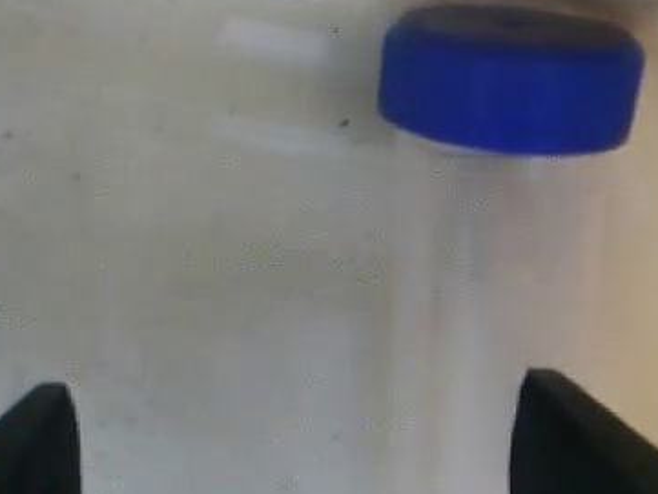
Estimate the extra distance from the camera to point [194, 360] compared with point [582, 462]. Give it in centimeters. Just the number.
4.3
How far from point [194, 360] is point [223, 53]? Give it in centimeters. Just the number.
4.7
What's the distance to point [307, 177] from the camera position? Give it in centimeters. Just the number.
13.1
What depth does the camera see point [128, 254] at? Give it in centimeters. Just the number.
13.1
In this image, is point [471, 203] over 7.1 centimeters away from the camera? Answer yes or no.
yes
